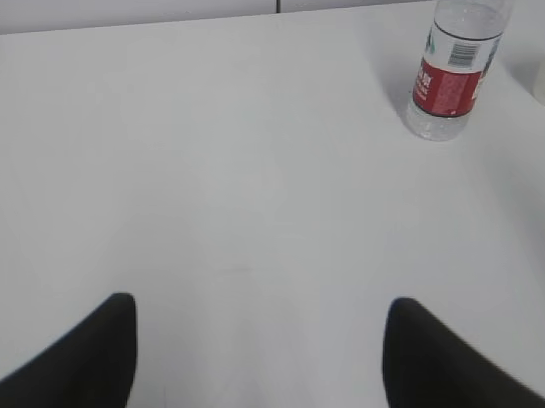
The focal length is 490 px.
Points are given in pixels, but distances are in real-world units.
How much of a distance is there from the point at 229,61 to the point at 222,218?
0.855ft

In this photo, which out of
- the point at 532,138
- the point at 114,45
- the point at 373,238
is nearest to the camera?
the point at 373,238

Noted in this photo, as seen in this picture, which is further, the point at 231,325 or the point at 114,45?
the point at 114,45

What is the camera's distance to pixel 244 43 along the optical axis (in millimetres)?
651

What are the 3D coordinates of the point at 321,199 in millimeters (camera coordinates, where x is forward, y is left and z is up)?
(467, -46, 4)

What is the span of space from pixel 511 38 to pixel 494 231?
13.37 inches

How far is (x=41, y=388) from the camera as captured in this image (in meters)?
0.077

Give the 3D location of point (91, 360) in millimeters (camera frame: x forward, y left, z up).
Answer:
(90, 33, -29)

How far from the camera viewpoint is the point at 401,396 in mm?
93

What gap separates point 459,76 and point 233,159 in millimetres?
226

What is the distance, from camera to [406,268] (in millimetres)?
416

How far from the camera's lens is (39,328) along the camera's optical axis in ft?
1.244

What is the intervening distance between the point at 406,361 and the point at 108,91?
0.561 metres

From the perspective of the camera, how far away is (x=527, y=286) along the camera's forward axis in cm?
40.6

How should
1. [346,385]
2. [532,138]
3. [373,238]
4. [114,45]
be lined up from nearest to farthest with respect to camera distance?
[346,385]
[373,238]
[532,138]
[114,45]

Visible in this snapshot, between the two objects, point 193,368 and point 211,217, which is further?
point 211,217

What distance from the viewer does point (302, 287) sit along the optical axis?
404mm

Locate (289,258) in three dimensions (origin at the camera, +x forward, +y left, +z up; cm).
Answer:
(42.3, -1.4, -4.7)

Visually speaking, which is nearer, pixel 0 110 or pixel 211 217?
pixel 211 217

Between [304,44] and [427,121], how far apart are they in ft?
0.735

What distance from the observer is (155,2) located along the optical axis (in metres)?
0.678

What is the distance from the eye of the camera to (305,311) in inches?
15.34

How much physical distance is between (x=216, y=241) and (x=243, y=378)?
124 millimetres
